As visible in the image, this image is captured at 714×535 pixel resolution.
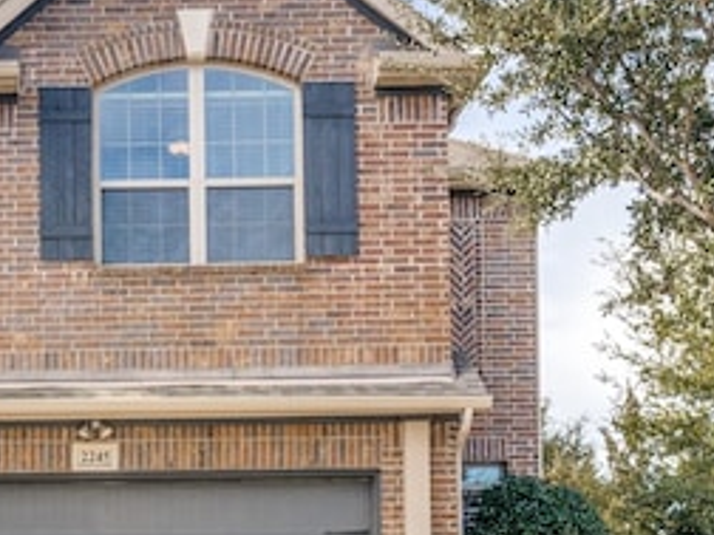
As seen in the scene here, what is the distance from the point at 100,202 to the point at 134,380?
5.13 ft

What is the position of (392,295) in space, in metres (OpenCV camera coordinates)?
(0.30, 0.24, 14.06)

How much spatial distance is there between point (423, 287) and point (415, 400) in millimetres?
1125

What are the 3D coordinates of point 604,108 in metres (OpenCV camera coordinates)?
(1.68, -1.07, 11.26)

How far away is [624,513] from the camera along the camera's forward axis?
2157cm

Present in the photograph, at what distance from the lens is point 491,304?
702 inches

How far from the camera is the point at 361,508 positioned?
14081mm

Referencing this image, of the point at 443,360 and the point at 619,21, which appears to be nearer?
the point at 619,21

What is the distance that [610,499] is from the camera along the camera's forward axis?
71.3ft

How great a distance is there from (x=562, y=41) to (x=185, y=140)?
4.31m

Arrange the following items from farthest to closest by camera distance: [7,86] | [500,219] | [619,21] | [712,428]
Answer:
[712,428] > [500,219] > [7,86] > [619,21]

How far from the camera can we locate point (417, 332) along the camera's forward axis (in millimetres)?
14028

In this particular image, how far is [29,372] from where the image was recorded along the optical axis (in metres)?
13.8

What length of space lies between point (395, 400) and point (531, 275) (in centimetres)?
493

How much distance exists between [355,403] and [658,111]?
3762 millimetres

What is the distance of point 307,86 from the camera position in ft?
46.2

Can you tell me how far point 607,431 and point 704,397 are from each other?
1.37 metres

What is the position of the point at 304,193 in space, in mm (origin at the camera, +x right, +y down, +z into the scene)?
(-447, -625, 14000)

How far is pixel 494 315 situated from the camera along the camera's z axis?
1780 centimetres

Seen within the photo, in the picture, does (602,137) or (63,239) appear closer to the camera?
(602,137)

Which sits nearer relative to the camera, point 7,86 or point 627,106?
point 627,106

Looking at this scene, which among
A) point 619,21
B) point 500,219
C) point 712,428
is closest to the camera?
point 619,21

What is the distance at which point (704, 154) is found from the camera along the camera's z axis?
36.8ft
